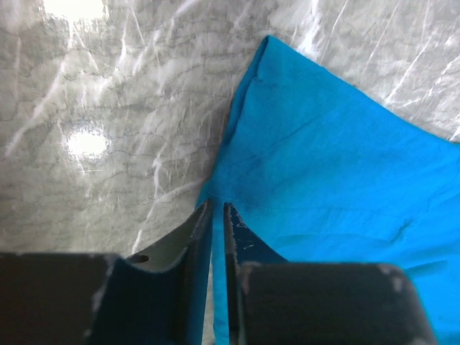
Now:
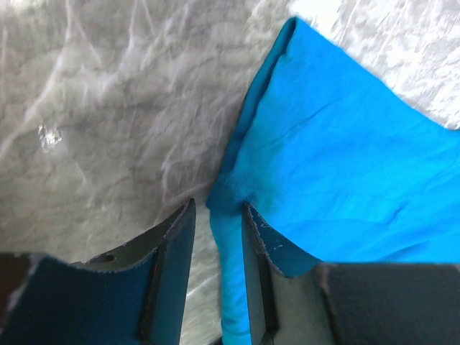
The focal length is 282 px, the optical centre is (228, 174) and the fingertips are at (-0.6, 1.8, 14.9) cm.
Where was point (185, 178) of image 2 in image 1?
[175, 176]
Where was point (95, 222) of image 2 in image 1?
[93, 212]
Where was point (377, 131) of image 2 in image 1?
[368, 146]
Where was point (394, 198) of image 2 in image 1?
[397, 214]
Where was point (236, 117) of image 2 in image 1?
[224, 121]
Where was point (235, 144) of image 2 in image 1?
[220, 151]
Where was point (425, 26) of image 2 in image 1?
[417, 36]
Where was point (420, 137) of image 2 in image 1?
[417, 152]
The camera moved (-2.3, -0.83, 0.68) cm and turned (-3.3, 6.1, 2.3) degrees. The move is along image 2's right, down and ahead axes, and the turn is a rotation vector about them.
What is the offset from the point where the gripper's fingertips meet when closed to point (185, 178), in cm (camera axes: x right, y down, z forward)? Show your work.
Match in image 1: (175, 176)
Lens distortion: small
With the camera's turn undone = (175, 176) rotated by (3.3, -6.1, -2.3) degrees = (143, 162)
Parallax in x = 143 - 185 = -42 px
Pixels from centre = 143 - 228 = -85 px
Depth = (focal length * move right - pixels from centre * move ahead) / parallax = (282 * (-2.3) - (-85) * 0.68) / (-42) = (-648.6 - (-57.8)) / (-42) = -590.8 / (-42) = 14.1 cm
Right of the camera = (x - centre x) * depth / focal length = (185 - 228) * 14.1 / 282 = -2.1 cm
Down from the camera = (y - centre y) * depth / focal length = (178 - 174) * 14.1 / 282 = 0.2 cm
Offset = (right, down, depth) - fingertips = (-2.1, 0.2, 14.1) - (-0.6, 1.8, 14.9) = (-1.5, -1.6, -0.8) cm
Is that point where the fingertips would close? maybe
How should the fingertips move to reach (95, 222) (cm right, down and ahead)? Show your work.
Match in image 1: (93, 212)
Lens distortion: small
With the camera's turn undone = (93, 212) rotated by (3.3, -6.1, -2.3) degrees = (57, 204)
Parallax in x = 57 - 95 = -38 px
Pixels from centre = 57 - 228 = -171 px
Depth = (focal length * move right - pixels from centre * move ahead) / parallax = (282 * (-2.3) - (-171) * 0.68) / (-38) = (-648.6 - (-116.28)) / (-38) = -532.32 / (-38) = 14.0 cm
Right of the camera = (x - centre x) * depth / focal length = (95 - 228) * 14.0 / 282 = -6.6 cm
Down from the camera = (y - centre y) * depth / focal length = (222 - 174) * 14.0 / 282 = 2.4 cm
Offset = (right, down, depth) - fingertips = (-6.6, 2.4, 14.0) - (-0.6, 1.8, 14.9) = (-6.0, 0.6, -0.9) cm
Is that point where the fingertips would close? no
